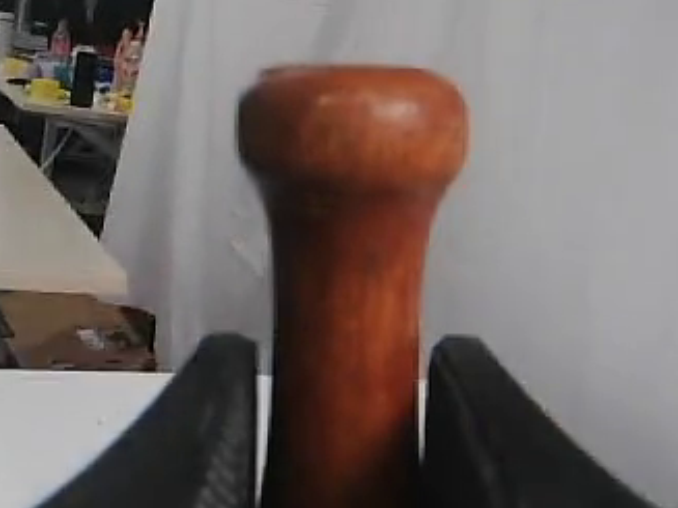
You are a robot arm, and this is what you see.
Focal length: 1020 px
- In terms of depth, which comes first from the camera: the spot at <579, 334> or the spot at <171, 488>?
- the spot at <171, 488>
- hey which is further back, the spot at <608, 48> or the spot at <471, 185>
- the spot at <471, 185>
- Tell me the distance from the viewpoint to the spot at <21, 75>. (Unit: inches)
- 172.6 inches
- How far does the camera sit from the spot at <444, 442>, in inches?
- 4.2 inches
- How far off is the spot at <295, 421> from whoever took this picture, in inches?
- 4.5 inches
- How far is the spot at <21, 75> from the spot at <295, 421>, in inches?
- 179.3 inches
